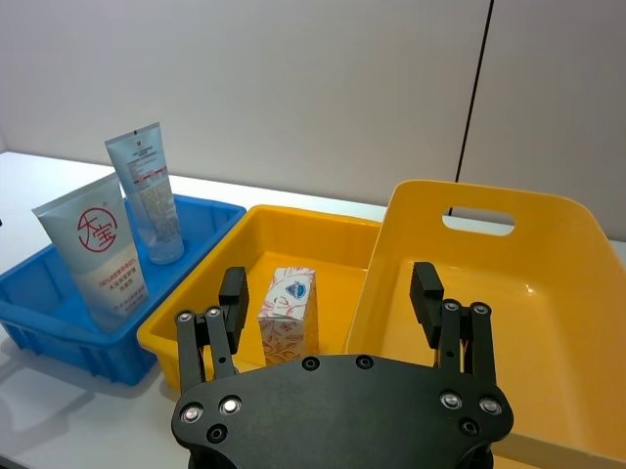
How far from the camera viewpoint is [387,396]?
0.360 ft

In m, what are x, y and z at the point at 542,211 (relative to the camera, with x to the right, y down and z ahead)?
(0.210, -0.021, 0.352)

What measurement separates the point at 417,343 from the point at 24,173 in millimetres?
730

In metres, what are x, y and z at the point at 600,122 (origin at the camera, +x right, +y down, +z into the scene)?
(0.309, -0.121, 0.412)

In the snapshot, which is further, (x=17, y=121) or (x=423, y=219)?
(x=17, y=121)

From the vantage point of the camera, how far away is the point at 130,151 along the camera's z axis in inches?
15.11

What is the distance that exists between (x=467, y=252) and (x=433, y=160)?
5.76 inches

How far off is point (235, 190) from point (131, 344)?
1.136 feet

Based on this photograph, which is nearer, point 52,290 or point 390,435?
point 390,435

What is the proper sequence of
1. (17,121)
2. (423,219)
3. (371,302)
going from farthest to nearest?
(17,121)
(423,219)
(371,302)

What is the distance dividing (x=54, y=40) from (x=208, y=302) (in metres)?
0.536

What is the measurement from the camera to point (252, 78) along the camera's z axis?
521 millimetres

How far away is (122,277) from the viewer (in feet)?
1.080

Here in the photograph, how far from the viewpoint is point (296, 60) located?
48.7 centimetres

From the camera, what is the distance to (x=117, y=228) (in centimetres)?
31.9

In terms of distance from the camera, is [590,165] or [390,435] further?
[590,165]

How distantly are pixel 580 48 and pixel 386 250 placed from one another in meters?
0.283

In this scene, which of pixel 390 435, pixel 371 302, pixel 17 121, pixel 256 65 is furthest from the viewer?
pixel 17 121

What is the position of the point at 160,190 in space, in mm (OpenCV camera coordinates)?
(-166, -48, 412)

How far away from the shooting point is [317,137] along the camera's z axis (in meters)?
0.535

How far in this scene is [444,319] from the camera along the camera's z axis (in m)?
0.149

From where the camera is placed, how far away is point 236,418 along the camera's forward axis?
10.7 cm

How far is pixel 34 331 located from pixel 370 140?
1.364 feet
